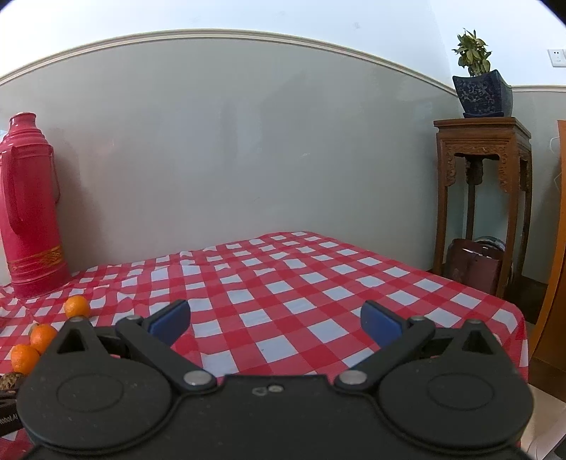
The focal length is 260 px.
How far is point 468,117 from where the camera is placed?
2.109 ft

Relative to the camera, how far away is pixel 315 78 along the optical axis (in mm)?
633

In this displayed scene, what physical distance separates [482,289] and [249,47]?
0.984m

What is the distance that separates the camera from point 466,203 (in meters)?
0.971

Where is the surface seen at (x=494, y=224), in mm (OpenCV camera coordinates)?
(961, -69, 870)

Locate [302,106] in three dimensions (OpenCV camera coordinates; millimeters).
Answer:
(68, -355, 635)

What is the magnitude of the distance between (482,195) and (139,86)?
1.304 metres

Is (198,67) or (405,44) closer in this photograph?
(198,67)

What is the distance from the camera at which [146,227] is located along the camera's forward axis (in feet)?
1.785

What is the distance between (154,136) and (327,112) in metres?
0.459

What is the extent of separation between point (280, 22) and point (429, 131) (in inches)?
26.87

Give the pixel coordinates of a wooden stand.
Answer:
(512,206)

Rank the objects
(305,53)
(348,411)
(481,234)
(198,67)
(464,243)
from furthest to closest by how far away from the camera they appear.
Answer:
(481,234)
(464,243)
(305,53)
(198,67)
(348,411)

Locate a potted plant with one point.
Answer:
[481,88]

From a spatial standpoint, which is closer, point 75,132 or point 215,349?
point 215,349

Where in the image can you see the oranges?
(42,337)

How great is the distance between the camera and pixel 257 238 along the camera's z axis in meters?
0.638

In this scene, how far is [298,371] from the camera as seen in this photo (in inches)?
7.75

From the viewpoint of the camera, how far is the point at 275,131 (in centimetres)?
62.1

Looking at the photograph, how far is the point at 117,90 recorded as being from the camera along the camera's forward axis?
0.451 m
